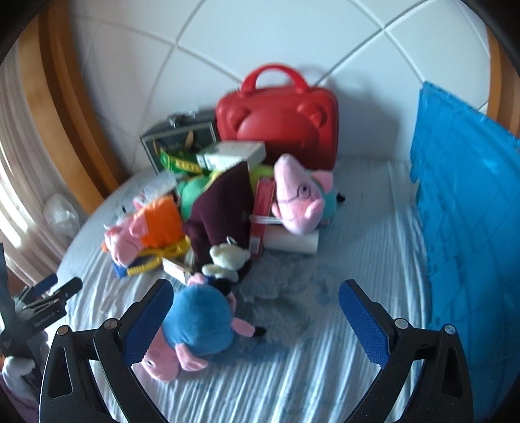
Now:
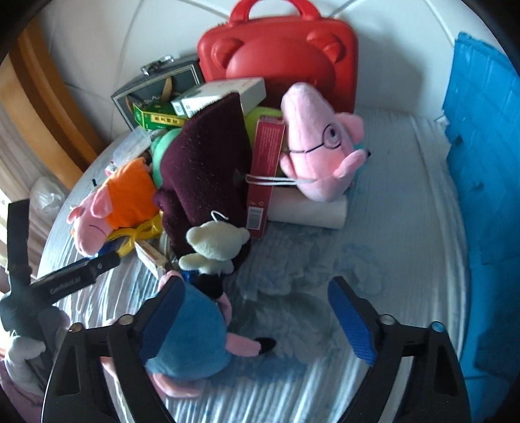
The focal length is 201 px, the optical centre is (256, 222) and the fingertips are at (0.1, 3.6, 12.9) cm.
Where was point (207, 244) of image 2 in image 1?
[222, 257]
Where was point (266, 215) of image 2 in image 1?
[262, 243]
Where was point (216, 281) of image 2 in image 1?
[227, 283]
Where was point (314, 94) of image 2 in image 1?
[294, 163]
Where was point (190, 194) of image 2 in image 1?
[213, 225]
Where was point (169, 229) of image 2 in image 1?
[195, 248]
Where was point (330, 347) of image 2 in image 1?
[306, 336]
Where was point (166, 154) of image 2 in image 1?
[199, 199]
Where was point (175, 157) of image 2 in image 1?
[205, 201]
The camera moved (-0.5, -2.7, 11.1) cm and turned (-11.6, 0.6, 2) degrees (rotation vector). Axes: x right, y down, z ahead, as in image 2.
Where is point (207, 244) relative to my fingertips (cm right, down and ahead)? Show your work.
Match in image 1: (222, 257)
Lens distortion: small
With the camera's turn undone = (222, 257) rotated by (11.6, -0.6, -2) degrees = (221, 217)
Disparity in y = 217 − 244 = -27 px
Pixels from centre = 217 − 222 = -5 px
Depth = (focal length × move down − pixels from centre × move ahead) ÷ disparity = (201 × (-2.7) − (-5) × 11.1) ÷ (-27) = (-542.7 − (-55.5)) ÷ (-27) = -487.2 ÷ (-27) = 18.0 cm
Right of the camera ≈ -4.6 cm
Down from the camera ≈ 2.1 cm
From the fingertips = (right, down, depth) − fingertips = (-4.6, 2.1, 18.0) − (0.1, 3.6, 12.9) = (-4.7, -1.5, 5.1) cm
If I closed now, would that point be between the fingertips? no
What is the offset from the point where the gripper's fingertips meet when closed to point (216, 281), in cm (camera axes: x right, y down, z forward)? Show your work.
Match in image 1: (227, 283)
Lens distortion: small
With the camera's turn undone = (227, 283) rotated by (11.6, -0.6, -2) degrees = (227, 242)
Disparity in y = 242 − 281 = -39 px
Pixels from centre = 242 − 222 = 20 px
Depth = (focal length × move down − pixels from centre × move ahead) ÷ disparity = (201 × (-2.7) − 20 × 11.1) ÷ (-39) = (-542.7 − 222) ÷ (-39) = -764.7 ÷ (-39) = 19.6 cm
Right of the camera ≈ -4.0 cm
Down from the camera ≈ 6.0 cm
From the fingertips = (right, down, depth) − fingertips = (-4.0, 6.0, 19.6) − (0.1, 3.6, 12.9) = (-4.1, 2.4, 6.7) cm
If I closed now, would that point be between the fingertips? no
